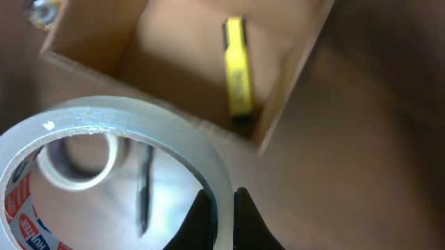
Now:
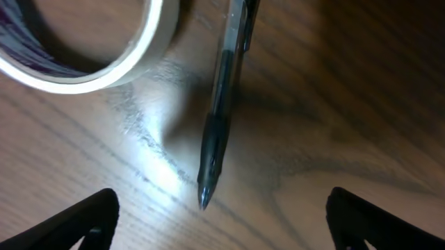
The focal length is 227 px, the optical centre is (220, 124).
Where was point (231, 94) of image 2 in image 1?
[147, 182]
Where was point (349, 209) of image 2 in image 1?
on the gripper
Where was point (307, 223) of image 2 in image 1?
hidden
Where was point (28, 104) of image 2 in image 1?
[60, 196]
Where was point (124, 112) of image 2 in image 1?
[103, 195]
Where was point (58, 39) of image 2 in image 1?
[76, 167]
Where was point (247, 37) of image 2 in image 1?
[150, 159]
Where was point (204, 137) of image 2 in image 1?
[138, 202]
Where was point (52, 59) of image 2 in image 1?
[73, 176]
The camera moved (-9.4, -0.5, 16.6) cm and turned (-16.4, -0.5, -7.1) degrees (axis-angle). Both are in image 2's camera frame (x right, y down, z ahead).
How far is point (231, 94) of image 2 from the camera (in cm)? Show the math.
Same point in image 1: (147, 182)
Lens distortion: small
Corrected for the turn = (147, 182) rotated by (16.4, 0.5, 7.1) degrees = (149, 107)
Parallax in x = 149 - 231 = -82 px
Pixels from centre = 149 - 220 = -71 px
Depth = (focal length × move right - pixels from centre × move ahead) / parallax = (227 × (-9.4) - (-71) × 16.6) / (-82) = (-2133.8 - (-1178.6)) / (-82) = -955.2 / (-82) = 11.6 cm
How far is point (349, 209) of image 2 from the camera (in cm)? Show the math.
Same point in image 1: it moves with the camera, so can't triangulate
Depth ≈ 7.9 cm
